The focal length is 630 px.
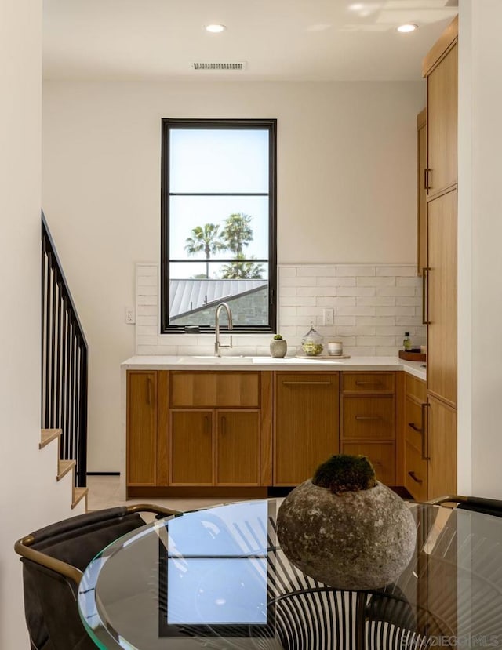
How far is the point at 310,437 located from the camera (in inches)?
163

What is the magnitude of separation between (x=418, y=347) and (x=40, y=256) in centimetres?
326

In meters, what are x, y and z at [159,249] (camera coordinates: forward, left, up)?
(4.75, 0.69, 0.57)

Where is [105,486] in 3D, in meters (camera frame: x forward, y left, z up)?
(4.46, 1.03, -1.14)

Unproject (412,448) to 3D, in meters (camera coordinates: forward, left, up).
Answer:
(3.88, -1.00, -0.76)

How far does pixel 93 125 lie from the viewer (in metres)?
4.71

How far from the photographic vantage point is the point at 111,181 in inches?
186

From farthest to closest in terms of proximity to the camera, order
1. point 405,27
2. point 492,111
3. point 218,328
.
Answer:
point 218,328 > point 405,27 > point 492,111

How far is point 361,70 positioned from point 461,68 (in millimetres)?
2206

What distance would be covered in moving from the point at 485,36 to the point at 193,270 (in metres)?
2.88

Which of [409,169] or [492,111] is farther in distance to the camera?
[409,169]

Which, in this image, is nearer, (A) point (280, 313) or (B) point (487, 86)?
(B) point (487, 86)

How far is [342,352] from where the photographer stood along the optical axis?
468 cm

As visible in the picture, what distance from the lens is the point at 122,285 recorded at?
477 cm

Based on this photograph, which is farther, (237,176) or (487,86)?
(237,176)

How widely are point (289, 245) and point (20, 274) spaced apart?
118 inches

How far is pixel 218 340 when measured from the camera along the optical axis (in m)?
4.62

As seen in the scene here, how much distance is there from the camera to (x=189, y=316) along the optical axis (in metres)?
4.82

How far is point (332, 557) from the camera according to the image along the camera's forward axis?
3.69 ft

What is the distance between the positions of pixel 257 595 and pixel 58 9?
11.3 ft

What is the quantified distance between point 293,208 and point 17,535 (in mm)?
3374

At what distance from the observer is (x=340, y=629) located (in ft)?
4.20

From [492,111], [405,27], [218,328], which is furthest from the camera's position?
[218,328]
